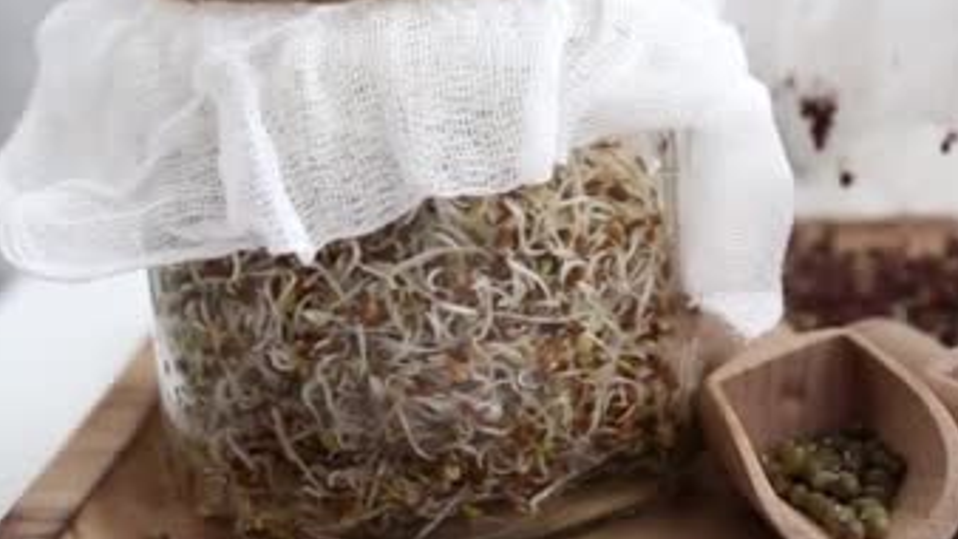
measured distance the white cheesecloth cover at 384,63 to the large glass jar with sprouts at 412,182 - 22 mm
